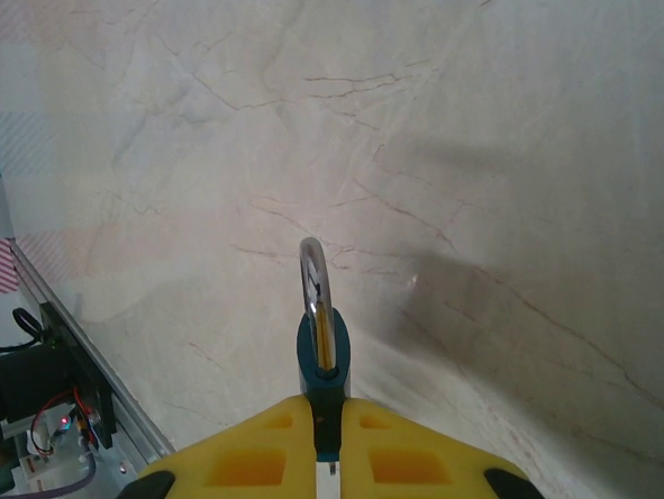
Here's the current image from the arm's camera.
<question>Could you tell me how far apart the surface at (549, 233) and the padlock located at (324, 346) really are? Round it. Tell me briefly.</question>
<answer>Around 2 inches, point to point.</answer>
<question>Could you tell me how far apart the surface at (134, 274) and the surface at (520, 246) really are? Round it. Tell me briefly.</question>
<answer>Around 9 inches, point to point.</answer>
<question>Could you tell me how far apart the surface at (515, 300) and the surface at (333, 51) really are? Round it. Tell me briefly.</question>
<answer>Around 3 inches, point to point.</answer>
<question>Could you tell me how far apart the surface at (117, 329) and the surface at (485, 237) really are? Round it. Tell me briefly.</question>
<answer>Around 11 inches, point to point.</answer>
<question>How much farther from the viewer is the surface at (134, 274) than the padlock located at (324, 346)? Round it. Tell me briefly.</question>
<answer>7 inches more distance.</answer>
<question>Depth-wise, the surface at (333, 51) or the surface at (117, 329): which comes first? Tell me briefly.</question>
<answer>The closer one is the surface at (333, 51).</answer>
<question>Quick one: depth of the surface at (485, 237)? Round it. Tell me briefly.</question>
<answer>It's roughly 4 inches from the lens.</answer>
